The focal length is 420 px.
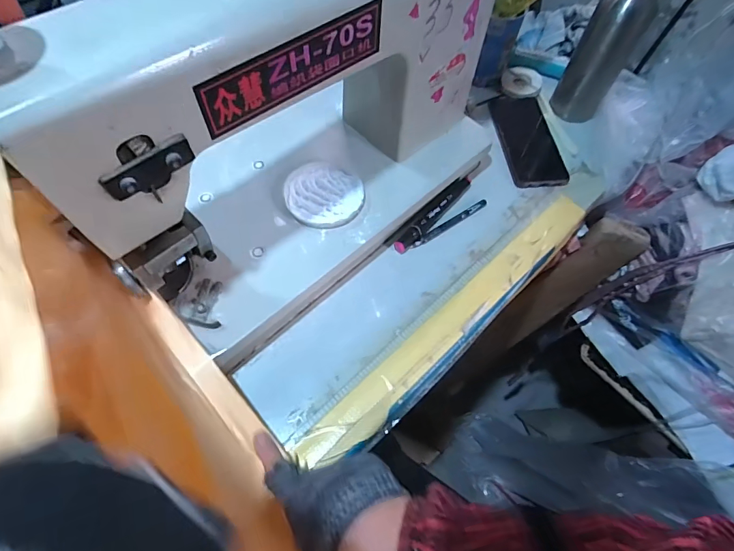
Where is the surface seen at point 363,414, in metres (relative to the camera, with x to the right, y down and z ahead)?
(-0.003, 0.142, 0.422)

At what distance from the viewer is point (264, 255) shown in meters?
0.450

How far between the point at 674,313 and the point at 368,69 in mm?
549

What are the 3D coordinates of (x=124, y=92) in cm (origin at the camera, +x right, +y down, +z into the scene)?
(-13.9, -10.5, 23.8)

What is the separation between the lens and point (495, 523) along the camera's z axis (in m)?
0.296

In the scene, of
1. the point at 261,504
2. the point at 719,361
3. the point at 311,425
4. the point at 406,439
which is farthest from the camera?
the point at 406,439

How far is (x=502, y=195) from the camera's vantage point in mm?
567

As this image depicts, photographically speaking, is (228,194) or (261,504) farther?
(228,194)

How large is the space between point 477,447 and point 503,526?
2.787ft

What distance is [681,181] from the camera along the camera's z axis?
0.600 m

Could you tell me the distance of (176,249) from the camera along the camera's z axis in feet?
1.224

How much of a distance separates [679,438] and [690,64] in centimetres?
56.3

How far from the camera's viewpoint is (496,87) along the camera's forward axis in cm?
67.3

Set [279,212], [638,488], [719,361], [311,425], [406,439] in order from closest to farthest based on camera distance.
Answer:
[311,425]
[279,212]
[719,361]
[638,488]
[406,439]

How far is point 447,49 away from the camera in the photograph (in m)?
0.428

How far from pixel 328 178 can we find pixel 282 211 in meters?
0.074

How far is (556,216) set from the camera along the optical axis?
55.8 cm

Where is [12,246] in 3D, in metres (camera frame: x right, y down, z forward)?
(-0.197, -0.016, 0.231)

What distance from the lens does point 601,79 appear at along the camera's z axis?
0.596 meters

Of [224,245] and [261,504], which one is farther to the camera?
[224,245]

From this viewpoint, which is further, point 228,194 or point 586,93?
point 586,93

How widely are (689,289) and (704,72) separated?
311mm

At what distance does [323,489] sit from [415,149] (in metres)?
0.389
